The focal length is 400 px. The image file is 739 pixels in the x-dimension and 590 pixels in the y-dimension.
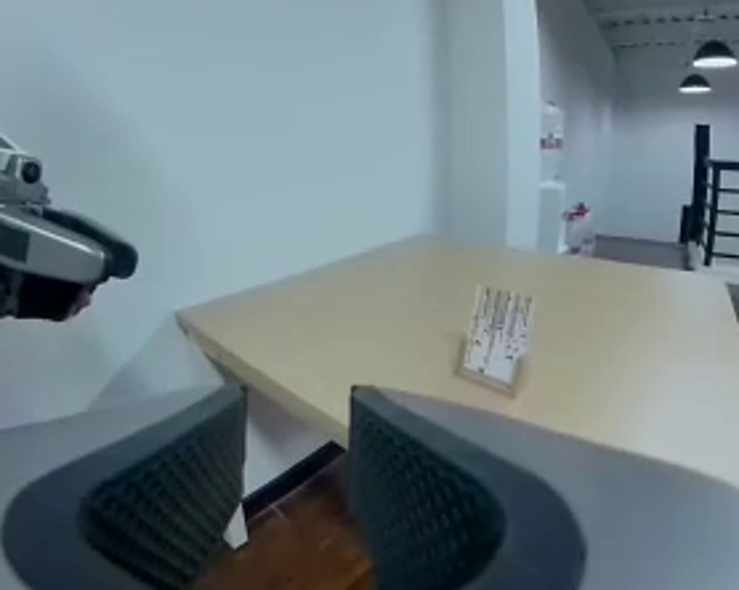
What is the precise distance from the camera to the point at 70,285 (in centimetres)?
27.6

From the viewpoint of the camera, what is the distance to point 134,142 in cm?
66.2

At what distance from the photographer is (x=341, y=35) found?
3.342ft

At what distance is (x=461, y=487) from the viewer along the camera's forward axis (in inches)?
3.21

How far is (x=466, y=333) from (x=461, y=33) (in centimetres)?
134.4

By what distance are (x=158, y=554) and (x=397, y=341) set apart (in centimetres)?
72.0

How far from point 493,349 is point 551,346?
7.23 inches

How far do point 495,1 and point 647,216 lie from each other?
4439 mm

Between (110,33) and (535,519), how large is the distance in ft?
2.89

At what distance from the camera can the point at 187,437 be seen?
8.8 centimetres

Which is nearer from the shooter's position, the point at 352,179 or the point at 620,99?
the point at 352,179

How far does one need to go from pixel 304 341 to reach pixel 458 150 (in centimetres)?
123.1

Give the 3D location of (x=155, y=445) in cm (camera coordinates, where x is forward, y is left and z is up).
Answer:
(7.8, 4.4, -3.4)

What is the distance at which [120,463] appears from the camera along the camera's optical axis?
6.9cm

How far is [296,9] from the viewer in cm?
87.3

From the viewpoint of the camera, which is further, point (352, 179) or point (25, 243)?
point (352, 179)

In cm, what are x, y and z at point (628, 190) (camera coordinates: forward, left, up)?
(469.4, -332.2, 116.2)

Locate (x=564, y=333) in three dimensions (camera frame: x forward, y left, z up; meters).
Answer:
(0.799, -0.386, -0.086)

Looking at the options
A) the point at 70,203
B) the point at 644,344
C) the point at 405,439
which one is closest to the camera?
the point at 405,439

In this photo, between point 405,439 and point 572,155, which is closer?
point 405,439

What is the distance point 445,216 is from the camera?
1.71 metres

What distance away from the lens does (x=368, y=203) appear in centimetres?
127.6

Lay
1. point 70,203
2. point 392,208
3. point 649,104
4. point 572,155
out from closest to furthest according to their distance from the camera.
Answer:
point 70,203 → point 392,208 → point 572,155 → point 649,104
